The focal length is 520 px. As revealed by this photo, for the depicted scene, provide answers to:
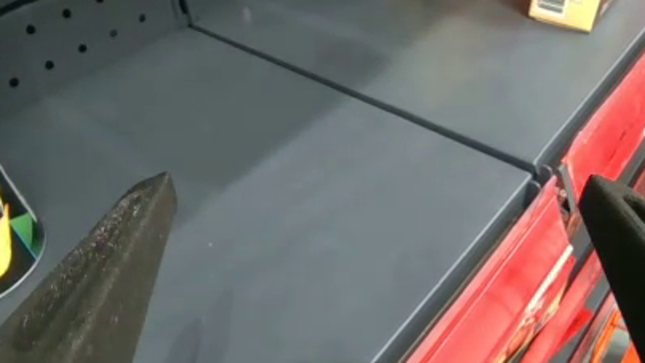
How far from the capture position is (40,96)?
1.102ft

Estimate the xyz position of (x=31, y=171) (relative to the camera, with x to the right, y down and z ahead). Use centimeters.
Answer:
(-15.9, -0.5, 28.8)

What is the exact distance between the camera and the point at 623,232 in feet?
0.339

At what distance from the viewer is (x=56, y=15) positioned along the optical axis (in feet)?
1.074

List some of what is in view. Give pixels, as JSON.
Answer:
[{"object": "grey shelf", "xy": [304, 167]}]

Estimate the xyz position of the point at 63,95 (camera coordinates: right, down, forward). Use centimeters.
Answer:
(-16.3, -5.4, 33.5)

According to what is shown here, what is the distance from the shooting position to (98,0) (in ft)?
1.130

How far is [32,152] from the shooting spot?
11.79 inches

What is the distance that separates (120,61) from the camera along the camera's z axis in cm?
36.0

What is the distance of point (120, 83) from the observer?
1.123 ft

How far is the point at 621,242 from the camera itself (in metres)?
0.104

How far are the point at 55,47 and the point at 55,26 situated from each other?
13 mm
